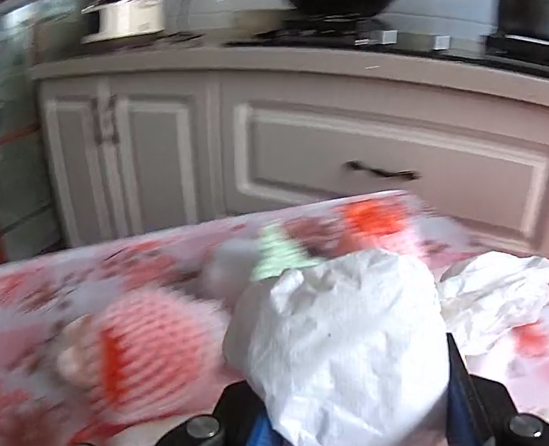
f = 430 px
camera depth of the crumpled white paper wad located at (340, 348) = 0.084m
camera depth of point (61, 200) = 1.390m
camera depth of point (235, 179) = 0.945m
